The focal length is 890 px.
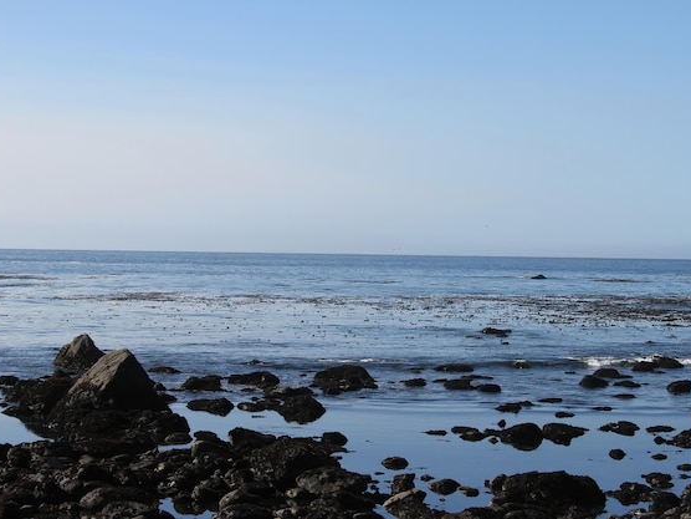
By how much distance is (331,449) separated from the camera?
22.1 metres

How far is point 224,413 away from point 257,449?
24.1ft

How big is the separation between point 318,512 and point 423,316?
4819 centimetres

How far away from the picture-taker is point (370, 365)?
38.9m

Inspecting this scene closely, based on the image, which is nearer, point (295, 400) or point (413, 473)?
point (413, 473)

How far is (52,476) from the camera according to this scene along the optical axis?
18.6m

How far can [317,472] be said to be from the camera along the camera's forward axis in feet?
61.7

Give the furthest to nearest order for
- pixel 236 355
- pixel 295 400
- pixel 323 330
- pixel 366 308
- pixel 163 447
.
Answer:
pixel 366 308 → pixel 323 330 → pixel 236 355 → pixel 295 400 → pixel 163 447

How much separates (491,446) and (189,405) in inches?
406

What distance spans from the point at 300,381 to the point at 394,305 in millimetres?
42066

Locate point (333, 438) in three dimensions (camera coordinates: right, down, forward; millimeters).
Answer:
(-307, 4653, 23060)

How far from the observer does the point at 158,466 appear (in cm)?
1980

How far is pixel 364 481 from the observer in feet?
60.4

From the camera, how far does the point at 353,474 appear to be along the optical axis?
731 inches

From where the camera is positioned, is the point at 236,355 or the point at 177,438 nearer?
the point at 177,438

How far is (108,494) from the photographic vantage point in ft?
56.1

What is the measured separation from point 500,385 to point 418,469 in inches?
577

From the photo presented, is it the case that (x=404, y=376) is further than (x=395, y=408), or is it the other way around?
(x=404, y=376)

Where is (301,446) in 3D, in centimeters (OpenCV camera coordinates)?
(-99, 417, 1982)

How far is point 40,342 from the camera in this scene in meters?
45.3

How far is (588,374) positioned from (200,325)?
85.1ft

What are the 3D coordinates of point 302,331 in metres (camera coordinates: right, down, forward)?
(-2.55, 4.29, 52.76)

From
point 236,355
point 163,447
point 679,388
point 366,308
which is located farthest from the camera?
point 366,308
